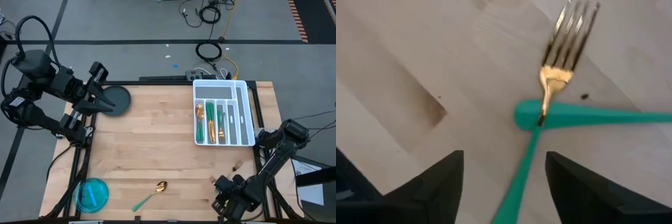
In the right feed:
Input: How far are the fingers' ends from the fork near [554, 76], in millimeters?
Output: 70
